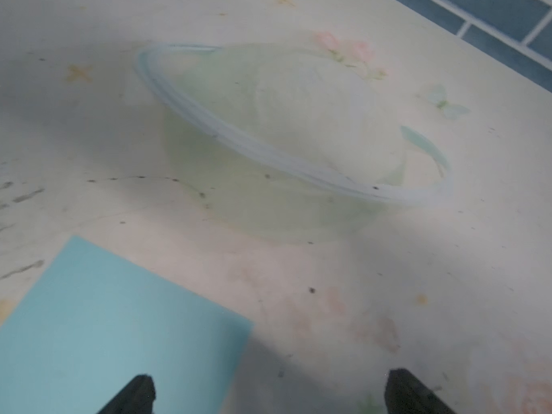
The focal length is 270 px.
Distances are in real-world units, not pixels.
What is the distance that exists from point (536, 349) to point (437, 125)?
0.18m

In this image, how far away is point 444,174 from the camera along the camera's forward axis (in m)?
0.23

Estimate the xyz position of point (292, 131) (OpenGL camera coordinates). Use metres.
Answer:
(0.013, 0.056, -0.228)

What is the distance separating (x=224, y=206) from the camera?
0.18m

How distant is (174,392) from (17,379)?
0.250 ft

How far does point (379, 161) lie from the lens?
22.9cm

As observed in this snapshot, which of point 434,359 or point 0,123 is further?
point 0,123

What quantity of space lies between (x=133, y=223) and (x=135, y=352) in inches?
2.83

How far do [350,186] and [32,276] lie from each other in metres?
0.21

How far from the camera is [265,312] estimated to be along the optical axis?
6.19 inches

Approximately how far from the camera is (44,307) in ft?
0.45

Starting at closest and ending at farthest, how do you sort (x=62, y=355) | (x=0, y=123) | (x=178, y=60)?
1. (x=62, y=355)
2. (x=0, y=123)
3. (x=178, y=60)

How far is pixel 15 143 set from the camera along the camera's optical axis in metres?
0.18

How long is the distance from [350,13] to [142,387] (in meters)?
0.38

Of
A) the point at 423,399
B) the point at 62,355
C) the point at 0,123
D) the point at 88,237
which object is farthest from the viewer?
the point at 0,123

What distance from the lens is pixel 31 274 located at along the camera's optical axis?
14.4cm

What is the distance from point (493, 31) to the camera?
0.35 meters

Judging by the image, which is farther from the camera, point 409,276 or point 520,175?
point 520,175

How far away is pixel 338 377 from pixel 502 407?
0.327 feet

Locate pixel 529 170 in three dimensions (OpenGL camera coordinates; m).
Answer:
(0.226, 0.030, -0.255)

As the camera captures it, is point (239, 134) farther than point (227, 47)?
No

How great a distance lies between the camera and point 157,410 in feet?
0.41

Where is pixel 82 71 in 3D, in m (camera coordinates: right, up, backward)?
(-0.156, 0.101, -0.220)
